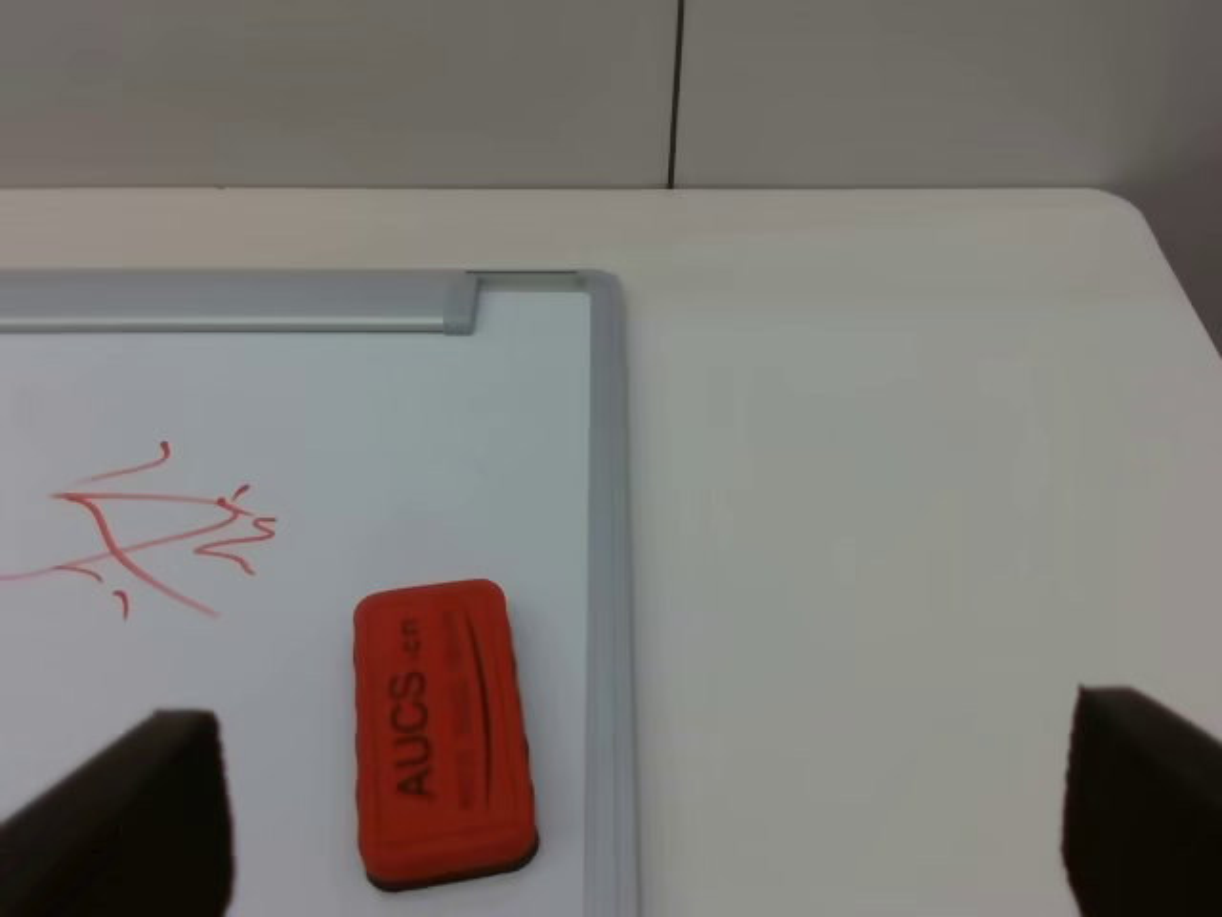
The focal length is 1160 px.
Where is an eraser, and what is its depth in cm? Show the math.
Position in the image: (436, 730)
Endpoints: (356, 744), (524, 724)
Size in the image = √((524 − 356)² + (744 − 724)²) = 169 px
Real size ≈ 5.4 cm
Depth = focal length × real size ÷ size in the image = 1160 × 5.4 ÷ 169 = 37.1 cm
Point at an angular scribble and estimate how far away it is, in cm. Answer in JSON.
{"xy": [155, 537], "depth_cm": 46.4}
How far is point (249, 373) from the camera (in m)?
0.527
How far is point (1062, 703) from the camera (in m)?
0.423
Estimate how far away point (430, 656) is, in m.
0.400
